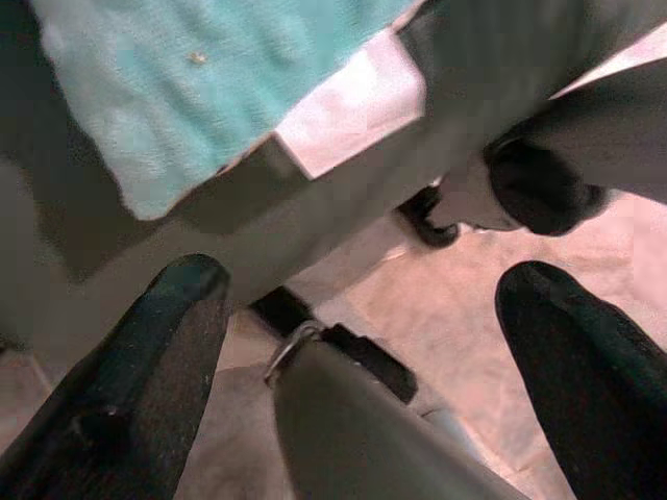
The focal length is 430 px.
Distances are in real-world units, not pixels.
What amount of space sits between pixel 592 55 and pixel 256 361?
56.3 centimetres

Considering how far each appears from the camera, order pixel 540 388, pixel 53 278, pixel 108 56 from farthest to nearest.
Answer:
pixel 53 278 → pixel 108 56 → pixel 540 388

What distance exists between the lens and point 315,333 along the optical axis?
314mm

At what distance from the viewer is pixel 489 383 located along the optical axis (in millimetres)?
754

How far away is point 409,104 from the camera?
19.1 cm

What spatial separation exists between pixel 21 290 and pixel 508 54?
23.7 cm

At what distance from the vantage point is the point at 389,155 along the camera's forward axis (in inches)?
8.02

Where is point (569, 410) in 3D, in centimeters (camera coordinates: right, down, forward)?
(4.1, 2.8, 7.4)

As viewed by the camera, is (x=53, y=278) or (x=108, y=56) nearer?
(x=108, y=56)

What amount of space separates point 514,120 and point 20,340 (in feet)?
0.893

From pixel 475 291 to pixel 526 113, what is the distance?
520 mm

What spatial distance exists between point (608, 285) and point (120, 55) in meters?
0.926

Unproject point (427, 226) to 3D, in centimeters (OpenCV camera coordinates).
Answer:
(14.1, -3.7, 65.5)

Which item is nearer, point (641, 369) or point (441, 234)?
point (641, 369)

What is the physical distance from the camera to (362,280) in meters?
0.680

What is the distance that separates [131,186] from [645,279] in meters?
0.981

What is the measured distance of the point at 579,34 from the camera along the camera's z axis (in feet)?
0.747

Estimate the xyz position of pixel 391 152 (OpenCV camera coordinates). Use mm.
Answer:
(26, -47, 203)

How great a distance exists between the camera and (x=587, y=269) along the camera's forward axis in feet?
2.628

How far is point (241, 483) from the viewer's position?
65.7 centimetres

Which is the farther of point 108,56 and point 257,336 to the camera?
point 257,336

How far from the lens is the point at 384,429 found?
0.566ft

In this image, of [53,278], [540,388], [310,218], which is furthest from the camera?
[310,218]
